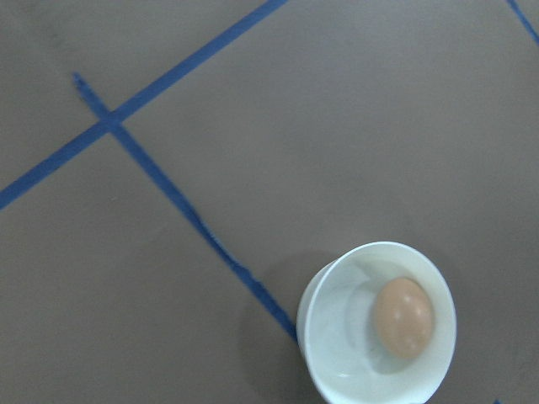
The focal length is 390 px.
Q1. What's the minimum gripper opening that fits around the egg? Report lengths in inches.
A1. 1.8 inches

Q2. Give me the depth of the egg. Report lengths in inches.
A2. 12.1 inches

